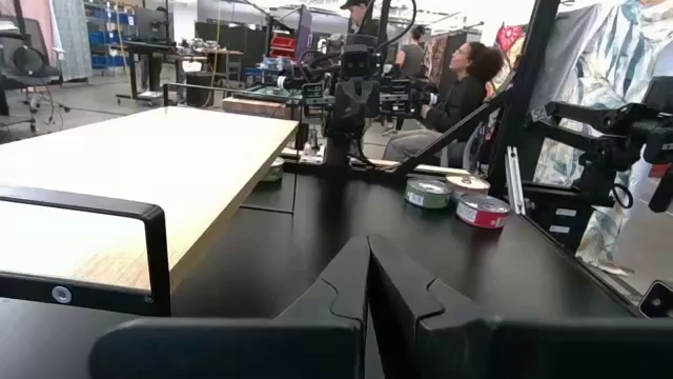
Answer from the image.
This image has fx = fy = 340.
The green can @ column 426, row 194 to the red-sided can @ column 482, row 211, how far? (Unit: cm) 10.5 centimeters
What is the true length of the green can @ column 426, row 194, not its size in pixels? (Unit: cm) 8.3 centimeters
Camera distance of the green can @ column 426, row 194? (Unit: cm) 64.0 centimeters
